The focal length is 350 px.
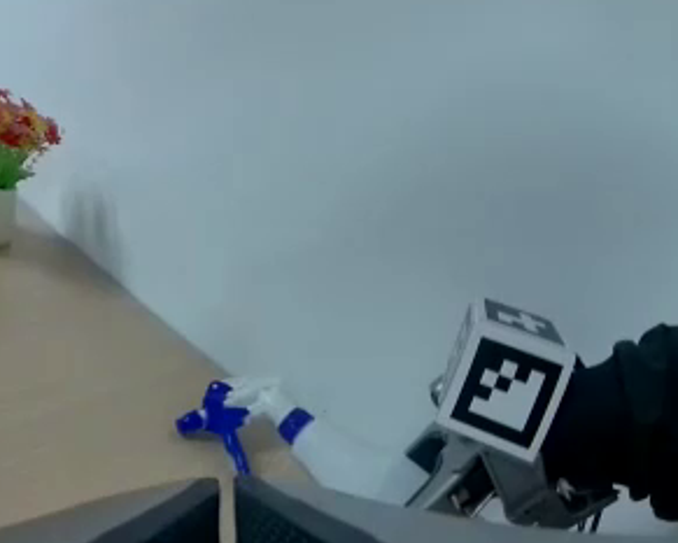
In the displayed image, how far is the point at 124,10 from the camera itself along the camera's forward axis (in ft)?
1.46

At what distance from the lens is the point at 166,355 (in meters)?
0.38

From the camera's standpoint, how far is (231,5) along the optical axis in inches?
15.73

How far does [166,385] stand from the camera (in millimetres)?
336

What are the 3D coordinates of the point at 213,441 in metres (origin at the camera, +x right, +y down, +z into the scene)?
(-0.115, 0.168, 0.303)

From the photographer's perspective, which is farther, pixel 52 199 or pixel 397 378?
pixel 52 199

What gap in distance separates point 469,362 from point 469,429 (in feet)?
0.13

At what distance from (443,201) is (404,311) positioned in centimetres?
11.2

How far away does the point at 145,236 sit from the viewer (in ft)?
1.41

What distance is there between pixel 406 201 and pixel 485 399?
0.693 ft

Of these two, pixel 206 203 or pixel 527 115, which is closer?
pixel 527 115

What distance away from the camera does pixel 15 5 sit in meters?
0.54

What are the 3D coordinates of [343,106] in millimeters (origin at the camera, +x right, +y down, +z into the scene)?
(11, -176, 371)

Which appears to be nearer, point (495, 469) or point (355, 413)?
point (495, 469)

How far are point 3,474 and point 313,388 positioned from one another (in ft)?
1.01

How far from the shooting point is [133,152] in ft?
1.42

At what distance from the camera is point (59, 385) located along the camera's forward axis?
249mm

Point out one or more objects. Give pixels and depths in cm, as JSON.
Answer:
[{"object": "bottle", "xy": [327, 446], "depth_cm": 27.7}]
